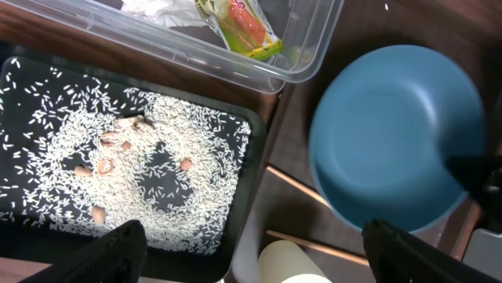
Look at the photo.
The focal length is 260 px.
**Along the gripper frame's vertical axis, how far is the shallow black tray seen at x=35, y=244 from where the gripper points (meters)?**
Down: 0.133 m

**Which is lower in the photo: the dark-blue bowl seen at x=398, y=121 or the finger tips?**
The finger tips

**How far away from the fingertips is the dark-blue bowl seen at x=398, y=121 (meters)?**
0.292 m

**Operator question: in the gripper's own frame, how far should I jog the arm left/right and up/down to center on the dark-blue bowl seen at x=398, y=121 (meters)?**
Right: 0.181 m, then down: 0.044 m

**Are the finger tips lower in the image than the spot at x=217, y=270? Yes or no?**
No

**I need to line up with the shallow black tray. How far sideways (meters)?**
Left: 0.218 m

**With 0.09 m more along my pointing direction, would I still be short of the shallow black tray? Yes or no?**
Yes

